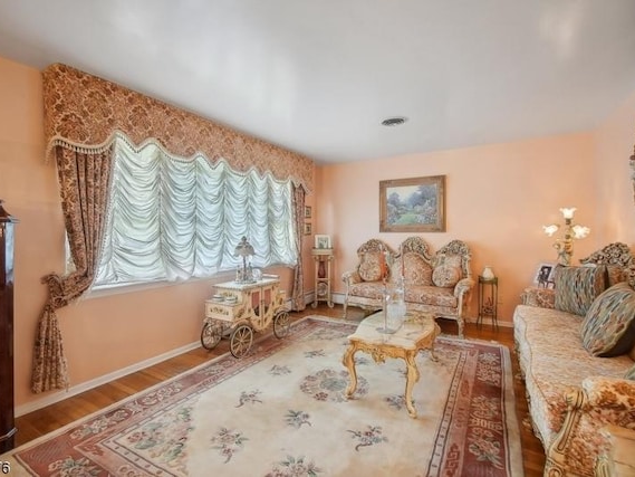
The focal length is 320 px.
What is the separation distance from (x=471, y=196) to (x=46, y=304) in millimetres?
5199

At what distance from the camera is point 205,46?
216 cm

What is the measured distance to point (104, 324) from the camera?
2782 mm

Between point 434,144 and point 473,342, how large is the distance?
2.75 metres

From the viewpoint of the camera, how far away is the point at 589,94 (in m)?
3.04

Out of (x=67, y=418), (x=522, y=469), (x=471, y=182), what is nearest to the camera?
(x=522, y=469)

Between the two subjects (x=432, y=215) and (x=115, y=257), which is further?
(x=432, y=215)

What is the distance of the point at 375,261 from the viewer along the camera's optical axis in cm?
522

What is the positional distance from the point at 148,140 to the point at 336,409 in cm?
289

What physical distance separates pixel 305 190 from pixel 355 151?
1.05m

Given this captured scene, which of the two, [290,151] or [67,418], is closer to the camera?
[67,418]

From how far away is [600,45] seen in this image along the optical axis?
7.34 ft

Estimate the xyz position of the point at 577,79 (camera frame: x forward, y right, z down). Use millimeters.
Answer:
(2743, 2187, -1337)

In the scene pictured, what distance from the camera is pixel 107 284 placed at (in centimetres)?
284

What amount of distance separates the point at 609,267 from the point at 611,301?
0.87 meters

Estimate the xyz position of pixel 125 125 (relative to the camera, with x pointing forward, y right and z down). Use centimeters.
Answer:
(278, -173, -101)

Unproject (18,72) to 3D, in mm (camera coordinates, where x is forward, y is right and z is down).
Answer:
(2297, -2252, -1251)

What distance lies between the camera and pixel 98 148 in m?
2.57

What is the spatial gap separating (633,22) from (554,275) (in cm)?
258

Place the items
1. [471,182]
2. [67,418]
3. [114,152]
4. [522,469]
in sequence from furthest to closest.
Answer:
1. [471,182]
2. [114,152]
3. [67,418]
4. [522,469]

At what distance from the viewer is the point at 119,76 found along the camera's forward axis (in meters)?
2.58

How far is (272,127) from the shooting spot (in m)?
3.92
